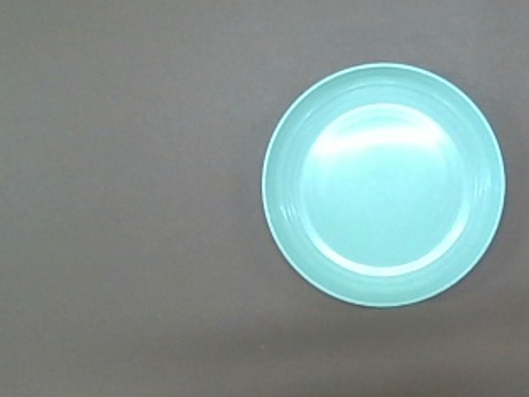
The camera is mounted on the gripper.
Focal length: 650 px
How wide does the green plate measure? Tell me briefly.
Approximately 0.198 m.
